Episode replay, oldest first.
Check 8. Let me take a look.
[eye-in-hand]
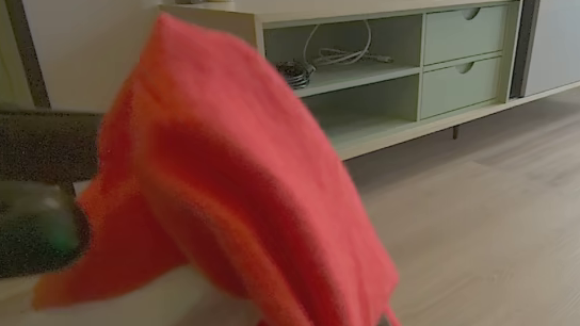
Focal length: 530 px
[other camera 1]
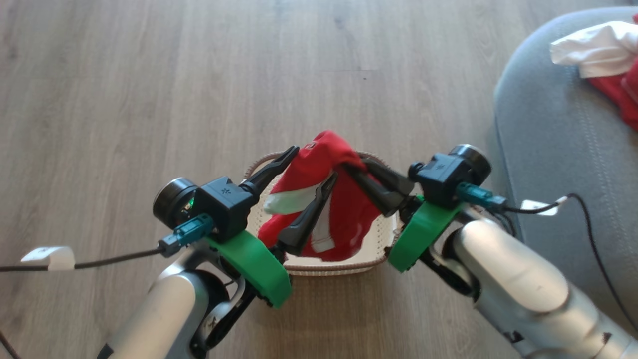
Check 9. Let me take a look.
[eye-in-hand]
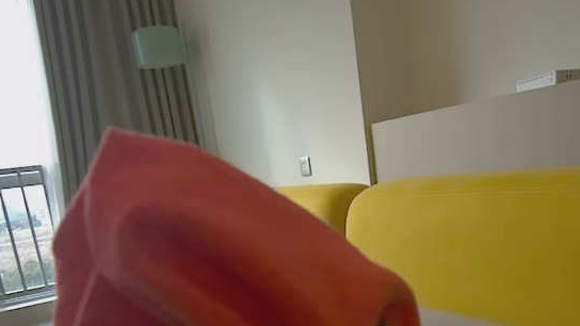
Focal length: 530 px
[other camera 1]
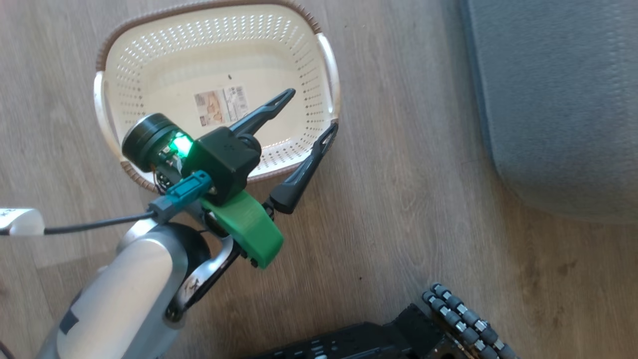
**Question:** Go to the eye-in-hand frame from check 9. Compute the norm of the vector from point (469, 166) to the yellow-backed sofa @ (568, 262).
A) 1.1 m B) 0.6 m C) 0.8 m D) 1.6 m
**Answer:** B

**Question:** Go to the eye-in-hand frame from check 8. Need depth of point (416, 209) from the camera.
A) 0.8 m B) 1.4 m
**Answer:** B

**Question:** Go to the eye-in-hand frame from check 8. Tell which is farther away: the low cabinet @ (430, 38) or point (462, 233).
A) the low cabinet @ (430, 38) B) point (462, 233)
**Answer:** A

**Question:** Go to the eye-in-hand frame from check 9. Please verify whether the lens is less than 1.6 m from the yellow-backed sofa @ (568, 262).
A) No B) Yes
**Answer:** B

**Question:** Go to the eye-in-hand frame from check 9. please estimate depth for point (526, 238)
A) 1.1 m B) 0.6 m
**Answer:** A

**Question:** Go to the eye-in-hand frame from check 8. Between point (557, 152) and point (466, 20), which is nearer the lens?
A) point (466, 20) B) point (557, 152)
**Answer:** A

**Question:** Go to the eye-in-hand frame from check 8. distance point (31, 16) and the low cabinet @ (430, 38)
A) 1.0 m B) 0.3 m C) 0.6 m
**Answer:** A

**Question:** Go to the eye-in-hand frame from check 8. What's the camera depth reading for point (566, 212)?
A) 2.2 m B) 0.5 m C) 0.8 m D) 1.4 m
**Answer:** D

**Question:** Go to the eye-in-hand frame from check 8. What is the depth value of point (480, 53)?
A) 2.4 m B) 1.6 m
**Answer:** B

